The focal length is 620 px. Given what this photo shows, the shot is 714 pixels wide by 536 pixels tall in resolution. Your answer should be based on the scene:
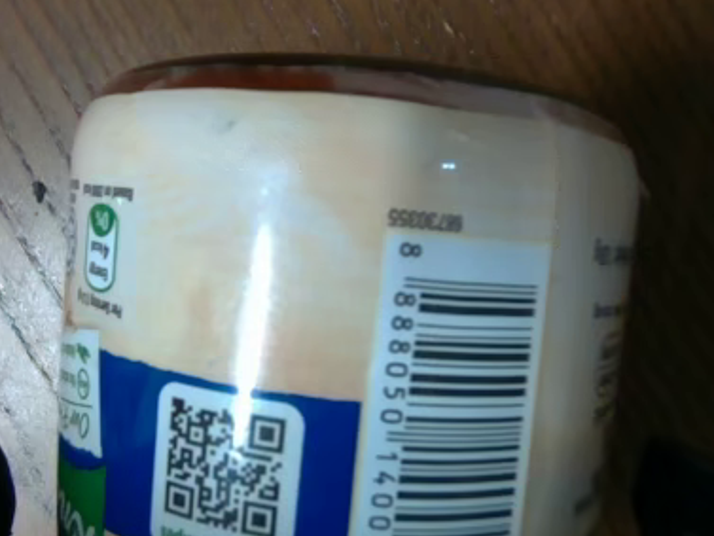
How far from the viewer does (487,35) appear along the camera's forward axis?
111 millimetres

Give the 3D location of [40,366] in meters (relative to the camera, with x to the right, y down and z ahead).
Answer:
(-0.062, 0.019, 0.115)

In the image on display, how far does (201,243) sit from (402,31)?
0.252ft

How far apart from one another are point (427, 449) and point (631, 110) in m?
0.09

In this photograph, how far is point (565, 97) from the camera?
112mm

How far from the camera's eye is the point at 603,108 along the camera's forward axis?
113 millimetres

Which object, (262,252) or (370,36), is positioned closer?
(262,252)

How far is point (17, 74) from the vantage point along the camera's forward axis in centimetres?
11.1

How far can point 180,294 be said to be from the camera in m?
0.05

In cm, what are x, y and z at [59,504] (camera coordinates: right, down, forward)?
(-3.1, 2.5, 6.1)

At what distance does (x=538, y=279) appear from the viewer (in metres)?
0.05

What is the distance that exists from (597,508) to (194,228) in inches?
1.92

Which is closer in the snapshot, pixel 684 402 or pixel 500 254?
pixel 500 254

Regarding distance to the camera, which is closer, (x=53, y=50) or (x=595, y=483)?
(x=595, y=483)

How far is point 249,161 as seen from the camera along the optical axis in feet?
0.16

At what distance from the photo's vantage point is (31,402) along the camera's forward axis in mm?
116

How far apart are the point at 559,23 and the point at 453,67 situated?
2.0 centimetres

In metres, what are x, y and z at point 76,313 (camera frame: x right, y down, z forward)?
(-0.027, 0.004, 0.057)

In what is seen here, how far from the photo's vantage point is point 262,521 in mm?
49
